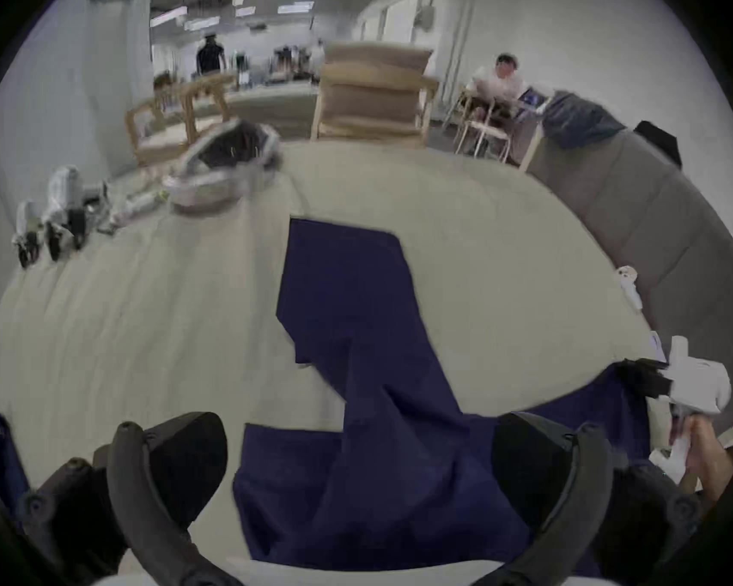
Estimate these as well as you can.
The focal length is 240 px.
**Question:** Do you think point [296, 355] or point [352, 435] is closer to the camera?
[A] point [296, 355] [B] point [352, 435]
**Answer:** [B] point [352, 435]

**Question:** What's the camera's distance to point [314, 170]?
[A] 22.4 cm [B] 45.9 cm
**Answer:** [B] 45.9 cm

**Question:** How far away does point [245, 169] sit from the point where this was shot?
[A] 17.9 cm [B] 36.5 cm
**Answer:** [B] 36.5 cm

